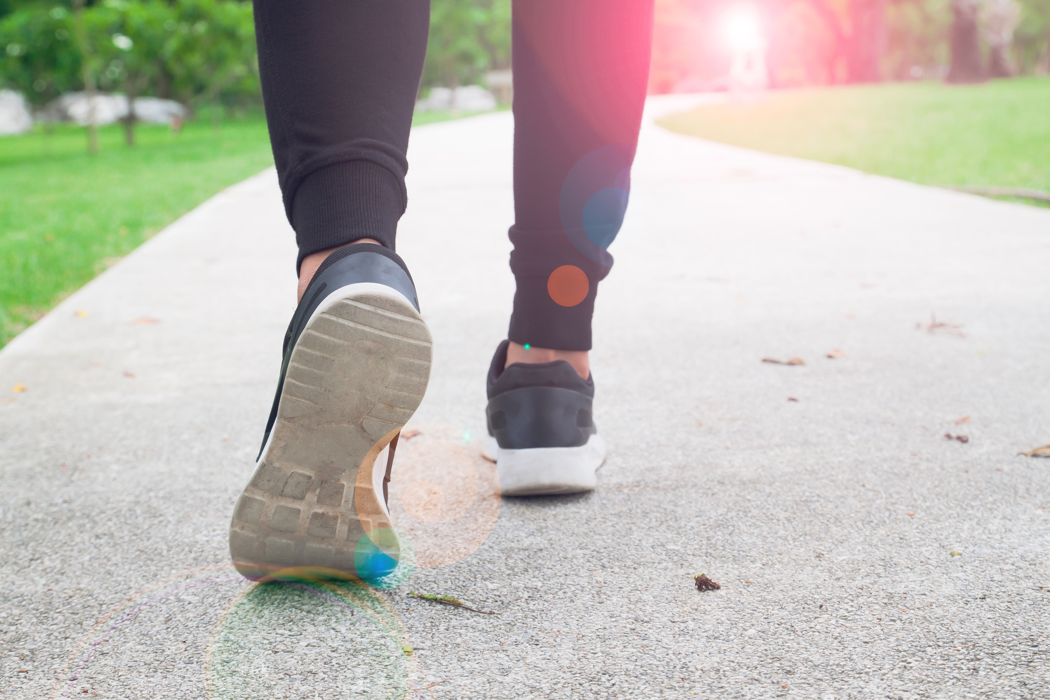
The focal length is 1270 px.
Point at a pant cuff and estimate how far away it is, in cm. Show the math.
Position in the image: (552, 291)
Edge pixels: (546, 231), (560, 349)
Apparent span = √((560 − 546)² + (349 − 231)²) = 119 px
True span ≈ 9.5 cm
Depth = focal length × true span / apparent span = 1270 × 9.5 / 119 = 101.4 cm
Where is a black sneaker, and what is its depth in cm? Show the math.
Position in the image: (337, 426)
Edge pixels: (296, 577), (381, 247)
Apparent span = √((381 − 296)² + (577 − 247)²) = 341 px
True span ≈ 21.1 cm
Depth = focal length × true span / apparent span = 1270 × 21.1 / 341 = 78.6 cm
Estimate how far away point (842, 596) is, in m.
0.82
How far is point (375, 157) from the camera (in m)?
0.83
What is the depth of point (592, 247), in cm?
101.2
